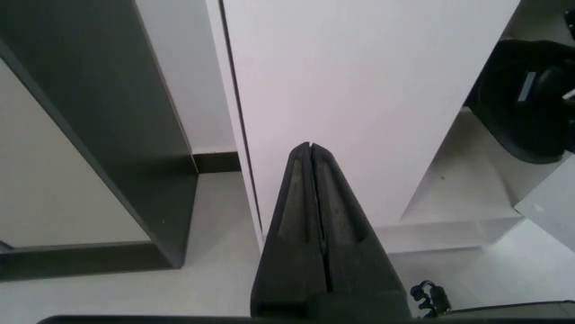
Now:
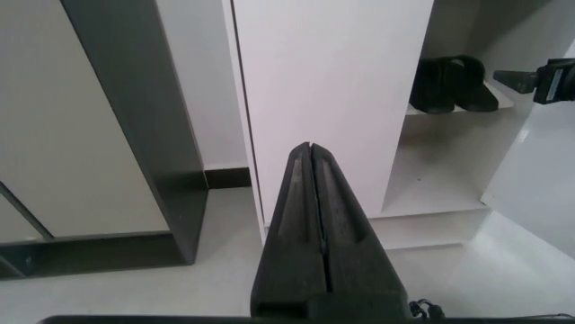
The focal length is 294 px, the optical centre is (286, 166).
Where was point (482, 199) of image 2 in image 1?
[516, 206]
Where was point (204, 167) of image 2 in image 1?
[192, 151]
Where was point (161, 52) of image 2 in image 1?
[124, 16]
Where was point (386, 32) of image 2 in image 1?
[452, 13]
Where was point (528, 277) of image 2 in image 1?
[553, 288]
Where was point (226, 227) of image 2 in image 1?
[219, 221]
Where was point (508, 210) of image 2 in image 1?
[549, 224]
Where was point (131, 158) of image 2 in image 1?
[91, 171]
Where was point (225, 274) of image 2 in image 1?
[219, 280]
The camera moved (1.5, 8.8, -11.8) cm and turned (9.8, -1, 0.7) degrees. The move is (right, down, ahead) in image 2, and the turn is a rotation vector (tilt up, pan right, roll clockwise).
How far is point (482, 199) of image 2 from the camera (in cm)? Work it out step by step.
Same point in image 1: (516, 206)
Lens distortion: small
Without the rotation = (516, 206) rotated by (-9.8, 1, -0.7) degrees = (534, 257)
Disparity in y = 257 − 199 = 58 px
Pixels from centre = 257 − 166 = 91 px
Depth = (focal length × move down − pixels from centre × move ahead) / disparity = (294 × 8.8 − 91 × (-11.8)) / 58 = (2587.2 − (-1073.8)) / 58 = 3661 / 58 = 63.1 cm
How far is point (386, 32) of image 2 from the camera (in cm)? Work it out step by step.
Same point in image 1: (452, 13)
Lens distortion: small
Without the rotation = (452, 13) rotated by (-9.8, 1, -0.7) degrees = (445, 69)
Disparity in x = 445 − 386 = 59 px
Pixels from centre = 445 − 286 = 159 px
Depth = (focal length × move right − pixels from centre × move ahead) / disparity = (294 × 1.5 − 159 × (-11.8)) / 59 = (441 − (-1876.2)) / 59 = 2317.2 / 59 = 39.3 cm
